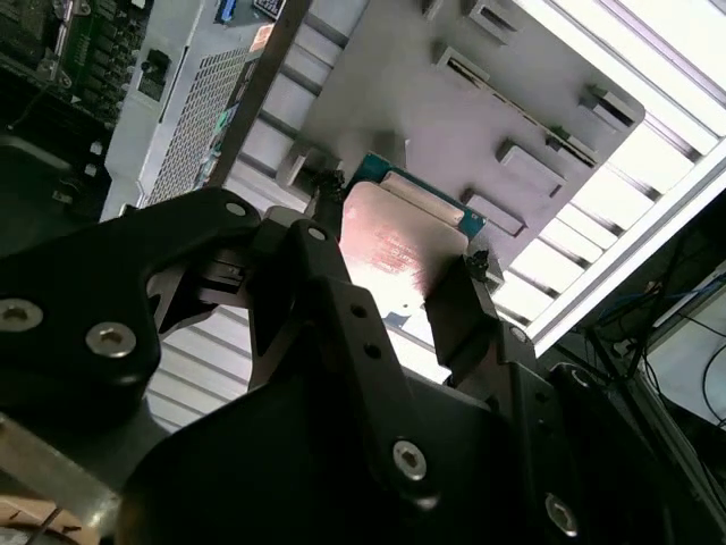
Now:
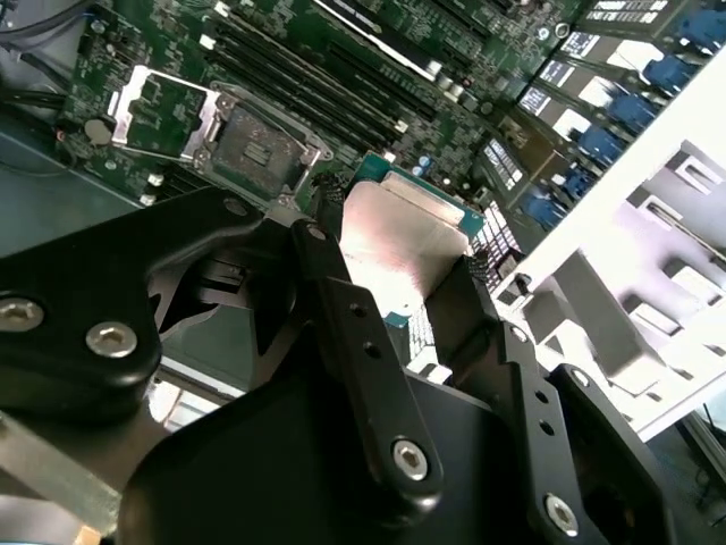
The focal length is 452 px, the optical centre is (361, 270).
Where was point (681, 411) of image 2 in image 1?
[552, 336]
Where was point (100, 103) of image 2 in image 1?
out of view
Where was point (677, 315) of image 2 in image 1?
[522, 212]
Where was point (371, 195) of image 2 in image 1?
moved
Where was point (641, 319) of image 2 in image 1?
hidden
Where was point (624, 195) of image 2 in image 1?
out of view
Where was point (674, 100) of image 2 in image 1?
out of view
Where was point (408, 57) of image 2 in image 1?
out of view
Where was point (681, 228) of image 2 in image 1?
[503, 100]
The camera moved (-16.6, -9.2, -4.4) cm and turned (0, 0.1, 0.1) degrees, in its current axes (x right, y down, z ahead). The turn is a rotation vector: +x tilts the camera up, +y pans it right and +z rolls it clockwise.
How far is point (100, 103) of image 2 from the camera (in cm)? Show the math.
Same point in image 1: out of view, so can't triangulate
Depth by eye ≈ 34.0 cm
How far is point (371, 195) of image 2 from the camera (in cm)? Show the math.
Same point in image 1: it moved, so can't triangulate
Depth by eye ≈ 13.5 cm
